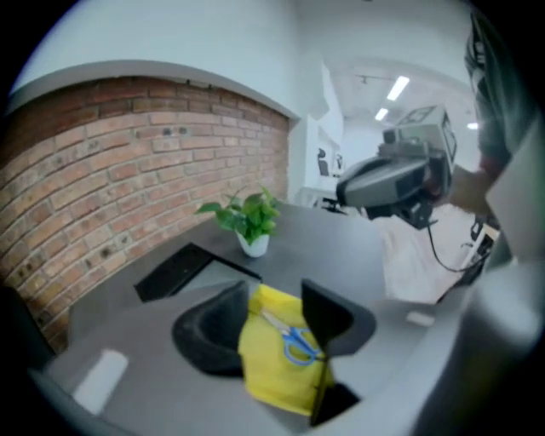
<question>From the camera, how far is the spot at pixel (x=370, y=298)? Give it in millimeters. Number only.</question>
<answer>248</answer>
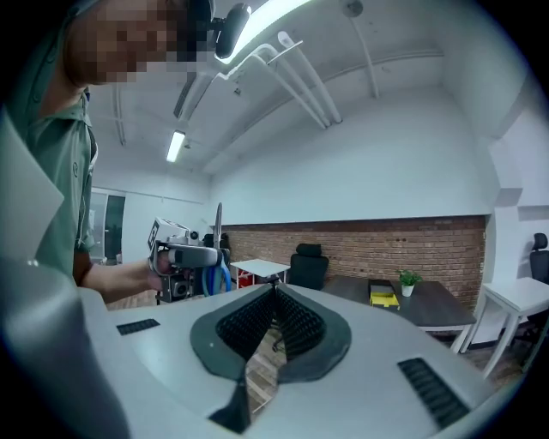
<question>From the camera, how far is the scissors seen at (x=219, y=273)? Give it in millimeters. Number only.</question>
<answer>176</answer>
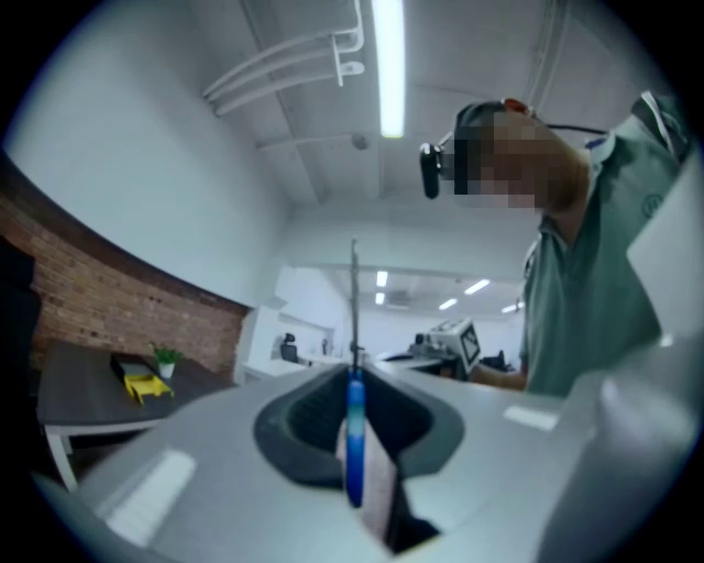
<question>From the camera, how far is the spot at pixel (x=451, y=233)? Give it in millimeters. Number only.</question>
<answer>1916</answer>
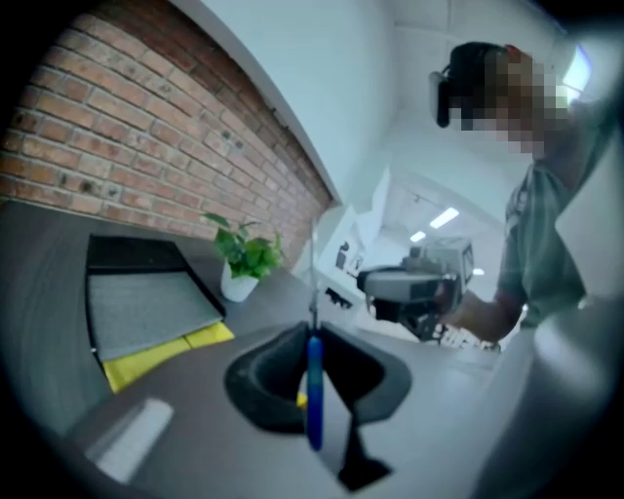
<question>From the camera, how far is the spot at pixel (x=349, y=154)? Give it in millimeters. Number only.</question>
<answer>958</answer>
